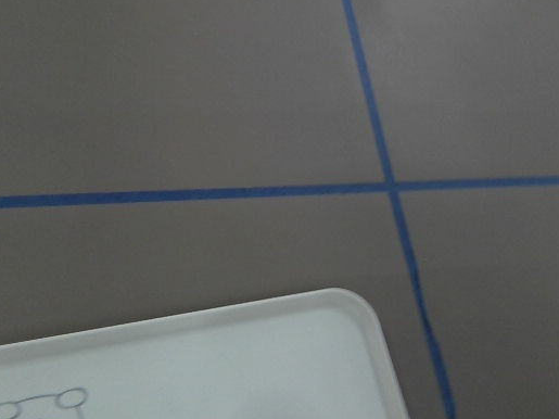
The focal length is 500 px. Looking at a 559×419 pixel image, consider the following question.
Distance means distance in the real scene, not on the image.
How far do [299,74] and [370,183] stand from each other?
12.7 cm

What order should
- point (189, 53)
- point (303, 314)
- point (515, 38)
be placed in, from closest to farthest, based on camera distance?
point (303, 314) < point (189, 53) < point (515, 38)

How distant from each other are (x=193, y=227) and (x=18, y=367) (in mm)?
155

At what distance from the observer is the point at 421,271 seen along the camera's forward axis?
0.431 meters

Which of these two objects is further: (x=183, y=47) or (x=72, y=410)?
(x=183, y=47)

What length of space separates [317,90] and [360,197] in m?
0.114

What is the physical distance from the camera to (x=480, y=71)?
1.765 feet

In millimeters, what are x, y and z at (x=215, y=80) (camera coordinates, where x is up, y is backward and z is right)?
(117, -463, -58)

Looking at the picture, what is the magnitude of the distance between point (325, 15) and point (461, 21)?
0.161m

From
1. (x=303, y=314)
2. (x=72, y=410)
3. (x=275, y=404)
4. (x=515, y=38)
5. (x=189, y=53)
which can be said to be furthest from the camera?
(x=515, y=38)

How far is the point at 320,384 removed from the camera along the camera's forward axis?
1.230ft

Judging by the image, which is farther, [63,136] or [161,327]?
[63,136]

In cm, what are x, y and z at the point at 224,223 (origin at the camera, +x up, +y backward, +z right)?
(-1.1, -41.1, -4.5)

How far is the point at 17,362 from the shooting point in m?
0.339

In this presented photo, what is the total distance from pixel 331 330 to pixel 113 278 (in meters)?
0.171

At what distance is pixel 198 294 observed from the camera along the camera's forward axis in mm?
384

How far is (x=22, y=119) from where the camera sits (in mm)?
410

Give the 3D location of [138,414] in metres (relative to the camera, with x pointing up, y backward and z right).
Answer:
(-0.140, -0.342, -0.096)

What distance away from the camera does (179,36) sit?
1.555 feet

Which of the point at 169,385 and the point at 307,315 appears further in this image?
the point at 307,315

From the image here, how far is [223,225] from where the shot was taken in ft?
1.346

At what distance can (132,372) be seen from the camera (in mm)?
352

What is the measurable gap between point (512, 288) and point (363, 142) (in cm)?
18.7
